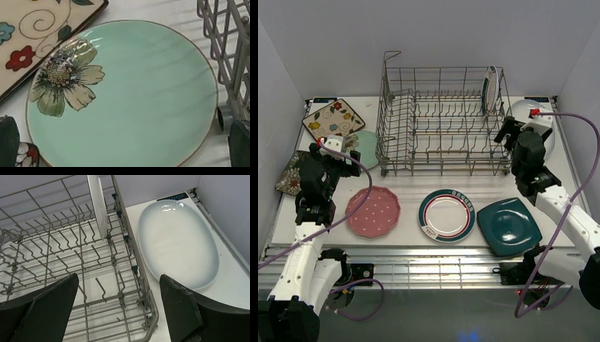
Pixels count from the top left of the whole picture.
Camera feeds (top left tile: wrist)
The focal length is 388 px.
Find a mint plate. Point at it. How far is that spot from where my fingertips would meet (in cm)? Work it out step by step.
Where the fingertips would meet: pixel (121, 127), depth ≈ 14.9 cm
Mint plate: pixel (129, 100), depth ≈ 41.1 cm
Forward = object depth - fingertip depth = 41.1 - 14.9 = 26.2 cm
Right of the fingertips ≈ -0.1 cm
Down from the fingertips ≈ 0.1 cm
Straight-line distance = √(forward² + right² + down²) = √(26.2² + (-0.1)² + 0.1²) = 26.2 cm
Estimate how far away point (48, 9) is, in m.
0.50
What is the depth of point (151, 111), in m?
0.40
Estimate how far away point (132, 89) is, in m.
0.42
